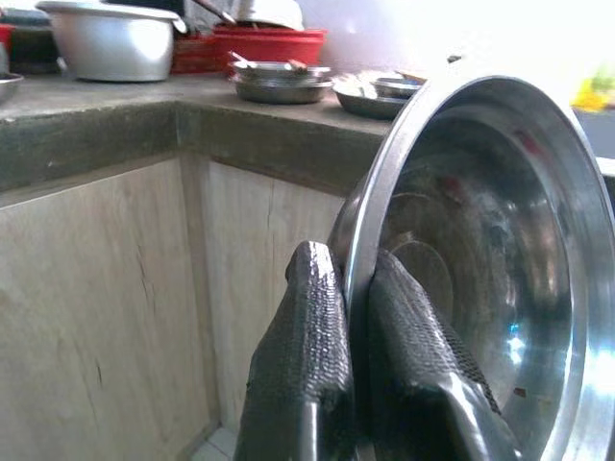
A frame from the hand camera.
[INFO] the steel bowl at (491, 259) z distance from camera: 17.8 cm
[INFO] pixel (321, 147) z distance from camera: 48.1 cm
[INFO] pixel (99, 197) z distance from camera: 52.8 cm
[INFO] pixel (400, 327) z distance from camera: 6.7 cm
